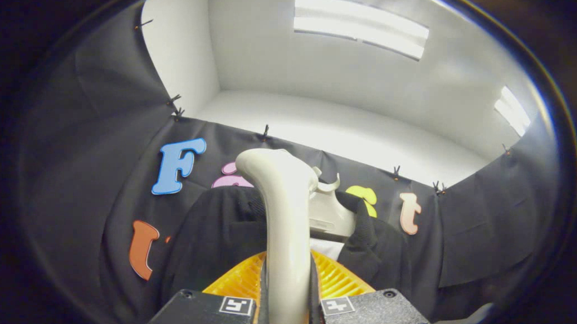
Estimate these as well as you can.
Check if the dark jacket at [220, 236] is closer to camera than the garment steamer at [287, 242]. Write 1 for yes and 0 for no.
0
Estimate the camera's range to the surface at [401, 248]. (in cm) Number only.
22.6
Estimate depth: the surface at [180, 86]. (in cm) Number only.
132.0
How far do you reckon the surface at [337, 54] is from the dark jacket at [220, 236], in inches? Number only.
72.1
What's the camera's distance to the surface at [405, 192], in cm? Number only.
84.5
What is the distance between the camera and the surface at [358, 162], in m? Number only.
0.949
